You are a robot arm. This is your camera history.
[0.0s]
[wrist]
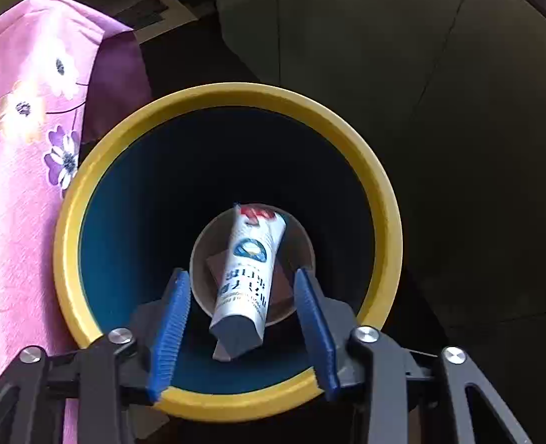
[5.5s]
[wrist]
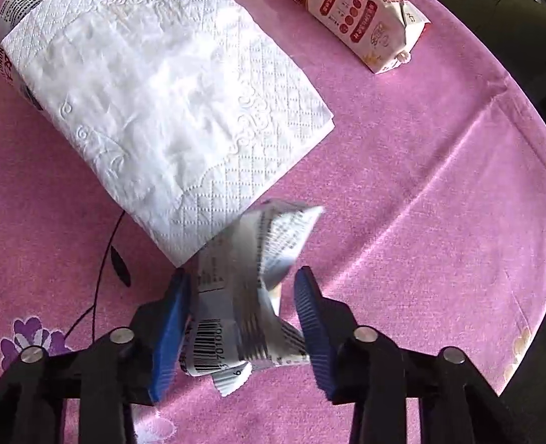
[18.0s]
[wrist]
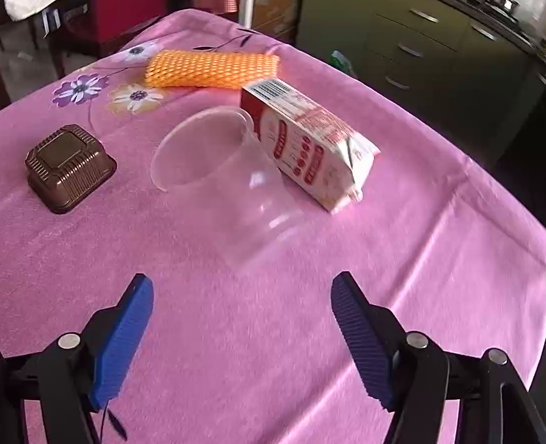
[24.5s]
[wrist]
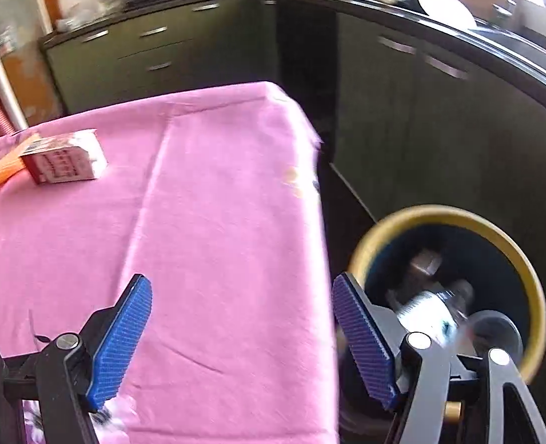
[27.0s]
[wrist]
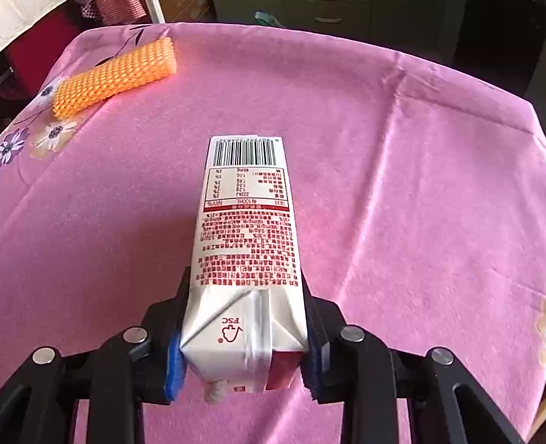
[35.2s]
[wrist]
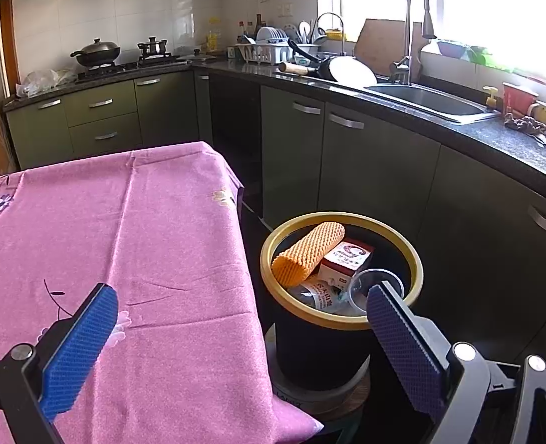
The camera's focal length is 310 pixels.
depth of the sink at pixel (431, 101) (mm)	925
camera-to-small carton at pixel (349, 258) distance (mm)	446
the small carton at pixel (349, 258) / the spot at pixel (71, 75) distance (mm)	2161
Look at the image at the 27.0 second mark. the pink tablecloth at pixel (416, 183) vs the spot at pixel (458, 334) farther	pink tablecloth at pixel (416, 183)
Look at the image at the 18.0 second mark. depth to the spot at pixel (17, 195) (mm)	196
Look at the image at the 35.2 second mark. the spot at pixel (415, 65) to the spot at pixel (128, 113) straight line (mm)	1639
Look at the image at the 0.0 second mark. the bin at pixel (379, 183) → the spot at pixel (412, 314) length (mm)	685
